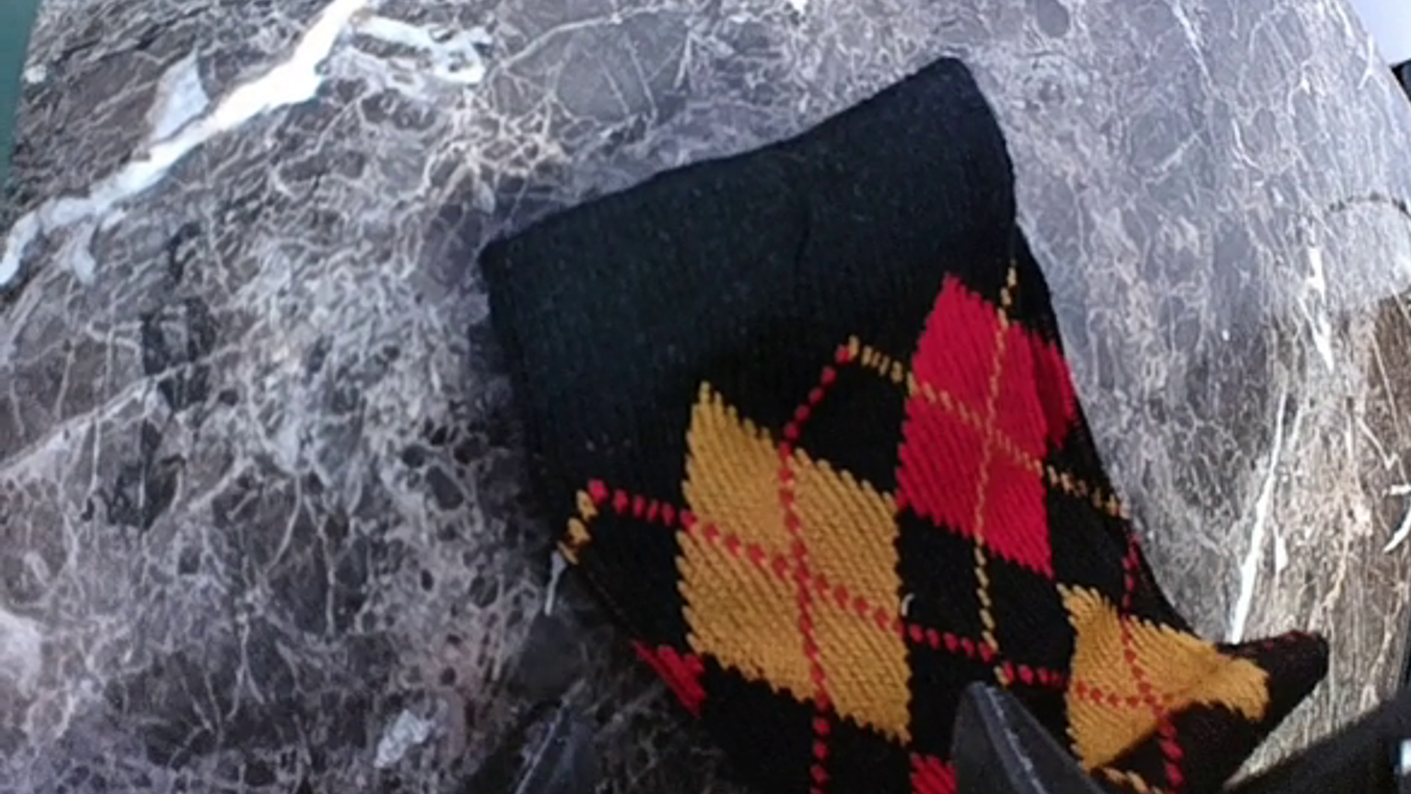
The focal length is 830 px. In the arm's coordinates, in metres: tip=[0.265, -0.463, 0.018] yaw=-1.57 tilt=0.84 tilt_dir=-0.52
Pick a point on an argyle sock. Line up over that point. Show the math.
Argyle sock: at (869, 488)
Spot straight below the gripper: (722, 716)
Error right in the image ≈ 0.025 m
Error up in the image ≈ 0.032 m
Image right, in the arm's axes = (cos(yaw), sin(yaw)) = (cos(-1.57), sin(-1.57)) = (0.001, -1.000)
Image up, in the arm's axes = (-sin(yaw), cos(yaw)) = (1.000, 0.001)
Move = error right × image right + error up × image up = 0.025 × (0.001, -1.000) + 0.032 × (1.000, 0.001) = (0.032, -0.025) m
New position = tip + move = (0.265, -0.463) + (0.032, -0.025) = (0.297, -0.488) m
Distance to move = √(0.032² + (-0.025)²) = 0.041 m
Lined up before the move (within 0.02 m)? 0.041 ≥ 0.02, so no
